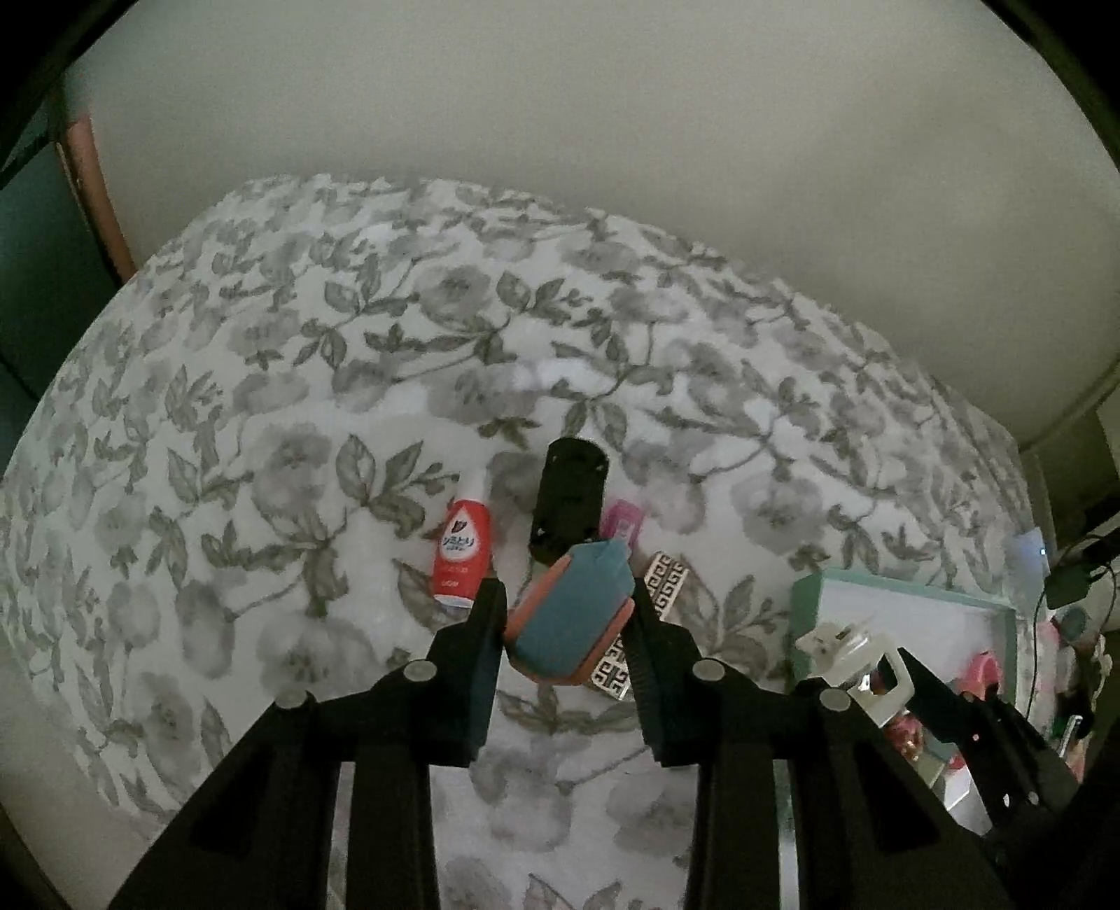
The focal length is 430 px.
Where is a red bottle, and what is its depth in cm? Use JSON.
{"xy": [463, 553], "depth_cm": 20.7}
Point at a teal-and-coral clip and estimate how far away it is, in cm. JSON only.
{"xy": [568, 619], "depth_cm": 10.4}
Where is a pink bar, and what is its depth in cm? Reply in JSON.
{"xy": [623, 522], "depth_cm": 23.2}
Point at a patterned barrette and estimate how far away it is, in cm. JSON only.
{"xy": [666, 586], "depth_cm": 21.6}
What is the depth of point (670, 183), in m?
0.372
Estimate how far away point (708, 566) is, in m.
0.238
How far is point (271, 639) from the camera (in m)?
0.188
